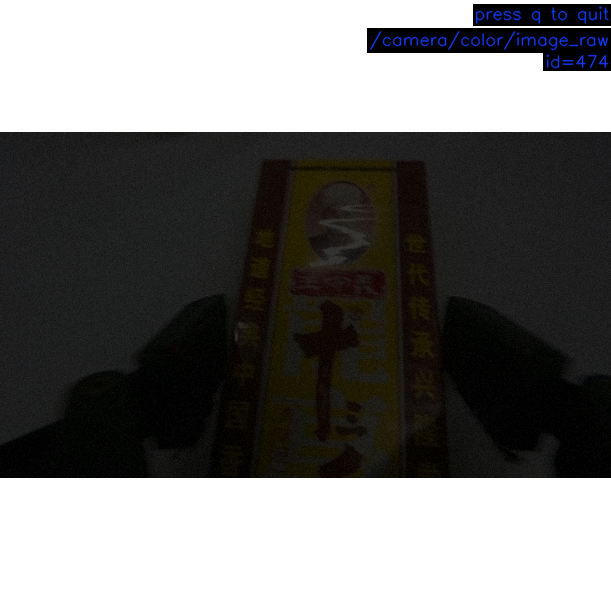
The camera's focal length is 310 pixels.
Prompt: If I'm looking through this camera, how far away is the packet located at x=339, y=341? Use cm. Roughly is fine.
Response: 9

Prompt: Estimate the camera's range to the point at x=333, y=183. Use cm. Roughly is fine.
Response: 11

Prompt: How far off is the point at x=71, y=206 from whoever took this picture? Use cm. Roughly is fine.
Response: 14

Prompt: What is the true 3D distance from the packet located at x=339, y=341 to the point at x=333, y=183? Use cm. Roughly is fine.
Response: 6

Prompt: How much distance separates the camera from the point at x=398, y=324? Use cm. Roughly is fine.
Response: 9

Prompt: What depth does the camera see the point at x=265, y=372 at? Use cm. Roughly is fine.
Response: 8

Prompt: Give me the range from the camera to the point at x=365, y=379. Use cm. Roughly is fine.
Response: 8

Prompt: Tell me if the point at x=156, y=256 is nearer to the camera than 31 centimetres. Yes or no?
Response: yes

